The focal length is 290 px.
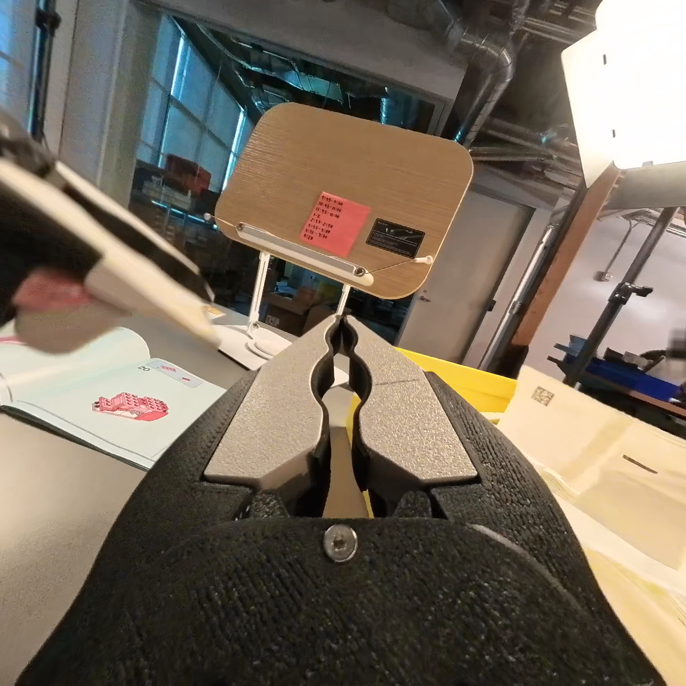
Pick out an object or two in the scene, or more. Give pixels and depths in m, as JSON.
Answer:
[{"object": "open pale-blue instruction booklet", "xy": [122, 404], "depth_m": 0.227}, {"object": "pink sticky note", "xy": [334, 226], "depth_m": 0.405}, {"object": "wooden board", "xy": [346, 193], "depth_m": 0.410}]

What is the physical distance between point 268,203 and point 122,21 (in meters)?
3.641

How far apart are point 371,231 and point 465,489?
38.0cm

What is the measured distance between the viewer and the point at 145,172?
3.224m

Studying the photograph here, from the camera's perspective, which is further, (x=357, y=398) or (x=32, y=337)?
(x=357, y=398)

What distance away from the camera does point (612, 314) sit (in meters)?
0.553

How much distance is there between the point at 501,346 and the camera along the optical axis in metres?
2.736

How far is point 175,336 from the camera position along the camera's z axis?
0.389 metres

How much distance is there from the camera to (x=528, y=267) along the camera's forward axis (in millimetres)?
3848

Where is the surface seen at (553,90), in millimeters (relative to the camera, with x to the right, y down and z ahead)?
(1877, -2250, 2569)

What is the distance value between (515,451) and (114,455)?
0.225 meters

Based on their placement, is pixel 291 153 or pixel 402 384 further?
pixel 291 153

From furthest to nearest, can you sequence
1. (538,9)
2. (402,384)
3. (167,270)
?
(538,9) → (167,270) → (402,384)

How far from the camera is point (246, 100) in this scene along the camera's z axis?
464.9cm

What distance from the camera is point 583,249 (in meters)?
4.067

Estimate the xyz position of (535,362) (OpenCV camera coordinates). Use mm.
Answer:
(2697, 268, 4035)

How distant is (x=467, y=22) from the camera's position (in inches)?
80.52

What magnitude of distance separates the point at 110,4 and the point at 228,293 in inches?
105.64
